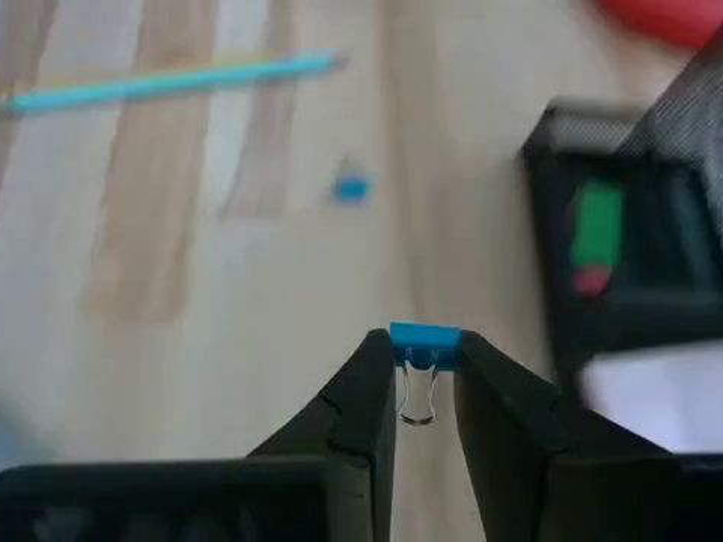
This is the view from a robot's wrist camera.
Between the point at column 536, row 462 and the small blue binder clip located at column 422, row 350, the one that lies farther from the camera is the small blue binder clip located at column 422, row 350.
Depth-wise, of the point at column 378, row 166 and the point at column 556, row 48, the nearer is the point at column 378, row 166.
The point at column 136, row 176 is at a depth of 23.9cm.
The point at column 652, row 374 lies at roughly 21.3cm from the camera.
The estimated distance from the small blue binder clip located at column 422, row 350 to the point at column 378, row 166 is 16.6cm.
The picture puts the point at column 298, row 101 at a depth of 26.4cm.
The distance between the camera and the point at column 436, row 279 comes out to 22.8cm.
